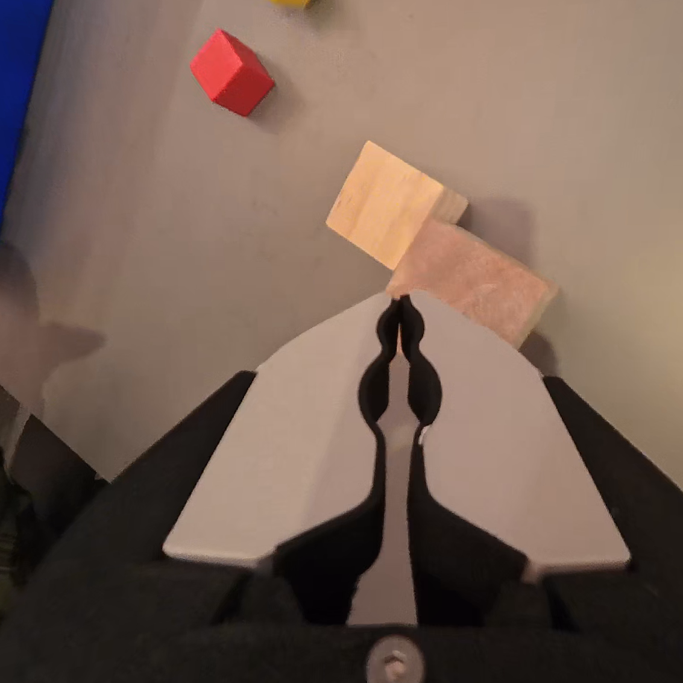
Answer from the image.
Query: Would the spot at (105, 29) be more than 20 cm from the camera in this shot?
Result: yes
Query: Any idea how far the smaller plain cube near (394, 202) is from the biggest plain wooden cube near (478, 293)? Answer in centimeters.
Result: about 5.3 cm
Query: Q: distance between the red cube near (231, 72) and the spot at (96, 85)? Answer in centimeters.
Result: about 13.3 cm
